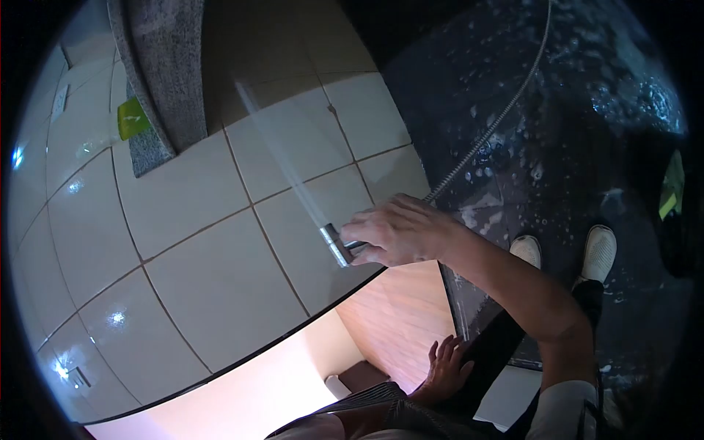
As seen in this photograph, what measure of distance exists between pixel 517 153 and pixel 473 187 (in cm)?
18.9

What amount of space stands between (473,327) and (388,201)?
0.983m

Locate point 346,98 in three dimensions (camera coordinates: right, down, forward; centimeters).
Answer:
(-2.6, -37.3, 61.0)

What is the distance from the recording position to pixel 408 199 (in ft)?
0.844

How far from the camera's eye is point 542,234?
1.584 ft

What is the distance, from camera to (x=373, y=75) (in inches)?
26.52

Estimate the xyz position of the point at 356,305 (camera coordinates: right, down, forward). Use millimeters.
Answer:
(10, 684, 1767)

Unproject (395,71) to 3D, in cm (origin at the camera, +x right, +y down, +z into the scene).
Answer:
(13.8, -51.8, 64.6)

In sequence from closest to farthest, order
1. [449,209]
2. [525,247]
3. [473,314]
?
1. [525,247]
2. [449,209]
3. [473,314]

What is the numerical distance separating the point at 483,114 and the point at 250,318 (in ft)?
2.708

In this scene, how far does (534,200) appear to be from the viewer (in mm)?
484

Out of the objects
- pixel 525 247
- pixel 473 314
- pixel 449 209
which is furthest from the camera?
pixel 473 314

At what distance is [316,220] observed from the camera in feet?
0.899

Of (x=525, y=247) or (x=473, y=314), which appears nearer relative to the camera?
(x=525, y=247)

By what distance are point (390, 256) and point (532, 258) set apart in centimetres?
54.8

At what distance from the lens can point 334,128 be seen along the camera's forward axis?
1.900 feet

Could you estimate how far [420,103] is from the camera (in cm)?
63.9

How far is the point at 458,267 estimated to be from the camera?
22.6cm

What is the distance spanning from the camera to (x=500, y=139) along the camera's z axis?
499 millimetres

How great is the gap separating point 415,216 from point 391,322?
1404mm

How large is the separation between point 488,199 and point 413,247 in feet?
1.718

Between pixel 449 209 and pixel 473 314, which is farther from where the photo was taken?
pixel 473 314
